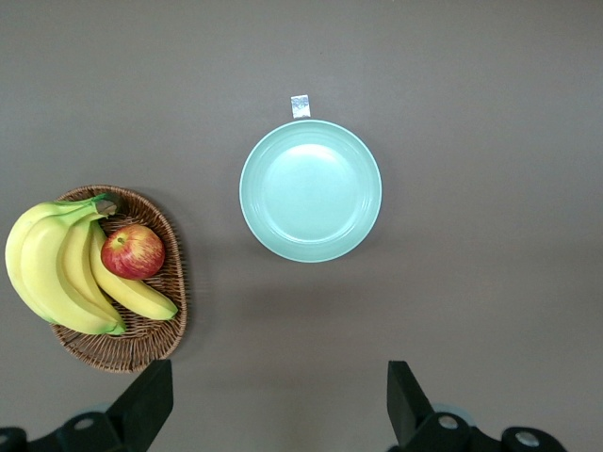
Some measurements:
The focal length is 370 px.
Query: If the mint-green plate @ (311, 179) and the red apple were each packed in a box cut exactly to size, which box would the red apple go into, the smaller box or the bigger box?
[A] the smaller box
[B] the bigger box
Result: A
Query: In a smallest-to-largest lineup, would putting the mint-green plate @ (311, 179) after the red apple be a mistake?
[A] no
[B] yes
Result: A
